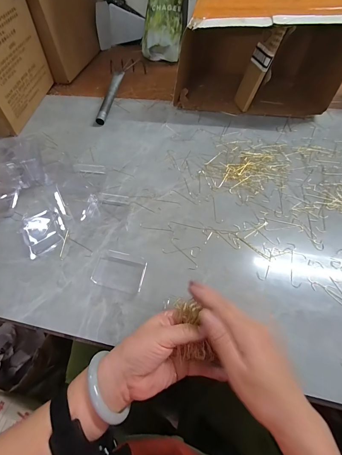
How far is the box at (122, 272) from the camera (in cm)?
39.0
